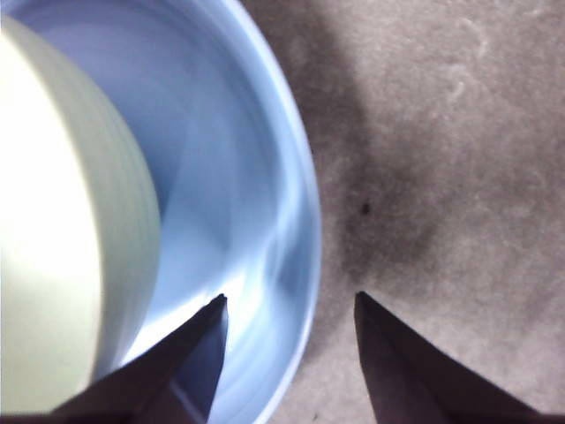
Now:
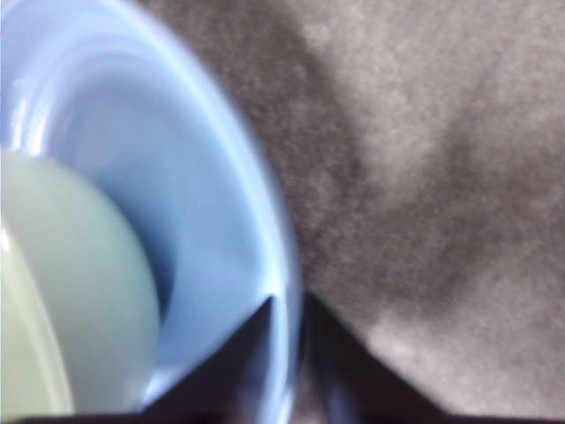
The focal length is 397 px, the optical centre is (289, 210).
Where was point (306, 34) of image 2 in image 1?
out of view
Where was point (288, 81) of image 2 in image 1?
out of view
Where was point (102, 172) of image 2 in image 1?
out of view
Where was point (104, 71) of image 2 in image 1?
out of view
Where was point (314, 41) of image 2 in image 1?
out of view
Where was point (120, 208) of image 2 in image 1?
out of view
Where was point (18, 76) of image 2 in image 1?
out of view
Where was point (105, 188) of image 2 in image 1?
out of view
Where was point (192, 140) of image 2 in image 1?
out of view
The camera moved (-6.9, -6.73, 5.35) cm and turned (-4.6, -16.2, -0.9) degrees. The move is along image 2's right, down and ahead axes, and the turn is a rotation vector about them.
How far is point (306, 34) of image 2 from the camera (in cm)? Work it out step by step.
Match in image 1: out of view, so can't triangulate
Depth by eye ≈ 11.3 cm
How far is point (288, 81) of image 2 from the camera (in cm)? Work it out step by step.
Match in image 1: out of view, so can't triangulate
Depth by eye ≈ 11.9 cm
